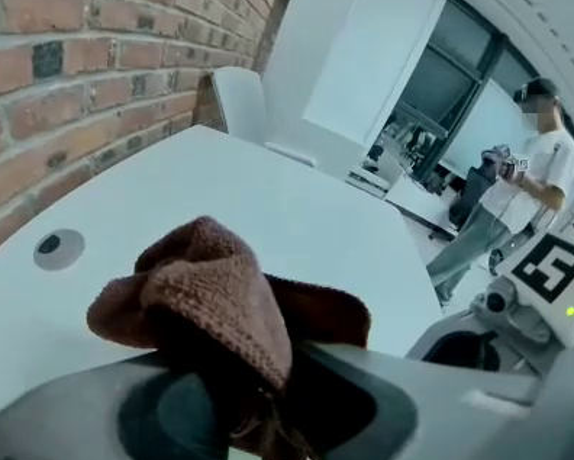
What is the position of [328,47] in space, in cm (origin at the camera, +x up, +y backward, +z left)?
(78.9, -78.8, -19.6)

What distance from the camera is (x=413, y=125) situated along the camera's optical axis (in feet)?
7.892

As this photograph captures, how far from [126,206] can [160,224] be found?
0.056 m

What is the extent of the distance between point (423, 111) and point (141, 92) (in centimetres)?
292.7

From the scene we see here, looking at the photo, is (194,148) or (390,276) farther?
(194,148)

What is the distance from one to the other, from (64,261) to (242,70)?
792 millimetres

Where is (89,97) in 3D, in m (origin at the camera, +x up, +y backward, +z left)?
(0.185, -0.203, 0.267)

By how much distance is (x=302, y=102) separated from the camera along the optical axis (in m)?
0.943

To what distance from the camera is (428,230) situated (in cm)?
269.7

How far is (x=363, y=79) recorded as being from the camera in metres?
1.804

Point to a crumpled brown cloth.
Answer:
(222, 298)

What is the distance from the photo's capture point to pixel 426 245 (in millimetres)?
2334

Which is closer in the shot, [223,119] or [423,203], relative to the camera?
[223,119]

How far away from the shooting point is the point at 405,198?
264.7 cm

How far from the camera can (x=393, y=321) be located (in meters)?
0.280

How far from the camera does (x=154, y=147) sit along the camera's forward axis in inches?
14.71

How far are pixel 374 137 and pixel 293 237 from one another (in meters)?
2.274

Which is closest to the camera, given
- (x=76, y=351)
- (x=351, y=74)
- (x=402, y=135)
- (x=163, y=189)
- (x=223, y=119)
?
(x=76, y=351)
